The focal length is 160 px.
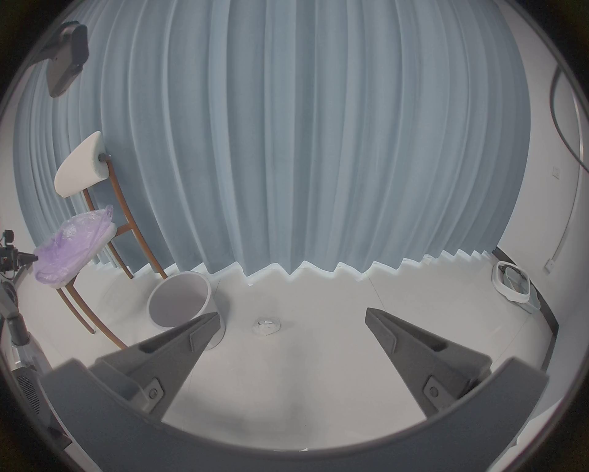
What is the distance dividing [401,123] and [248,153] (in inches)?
22.22

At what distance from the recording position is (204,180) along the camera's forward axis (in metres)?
0.55

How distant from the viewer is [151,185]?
49.0 centimetres

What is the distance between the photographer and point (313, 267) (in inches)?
32.75

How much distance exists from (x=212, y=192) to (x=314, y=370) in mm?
761

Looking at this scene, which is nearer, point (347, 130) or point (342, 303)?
point (347, 130)

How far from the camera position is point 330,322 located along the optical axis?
574 mm

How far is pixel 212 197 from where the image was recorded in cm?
60.3

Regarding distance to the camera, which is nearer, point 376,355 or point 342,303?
point 376,355

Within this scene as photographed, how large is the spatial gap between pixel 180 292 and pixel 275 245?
0.46m

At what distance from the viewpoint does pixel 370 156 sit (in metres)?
0.51

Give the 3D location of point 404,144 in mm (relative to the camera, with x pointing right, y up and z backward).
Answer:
(415, 346, -463)

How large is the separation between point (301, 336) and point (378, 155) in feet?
2.38

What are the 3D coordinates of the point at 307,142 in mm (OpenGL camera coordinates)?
(49, 330, -503)

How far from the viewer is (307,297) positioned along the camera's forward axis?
675 mm

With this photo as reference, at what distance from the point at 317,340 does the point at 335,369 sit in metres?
0.13

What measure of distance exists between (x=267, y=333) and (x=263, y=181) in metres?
0.58

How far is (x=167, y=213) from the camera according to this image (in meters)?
0.59

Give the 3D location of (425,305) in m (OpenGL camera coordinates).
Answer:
(0.617, -0.321, -0.567)

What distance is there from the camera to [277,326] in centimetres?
55.4

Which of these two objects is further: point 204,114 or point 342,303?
point 342,303
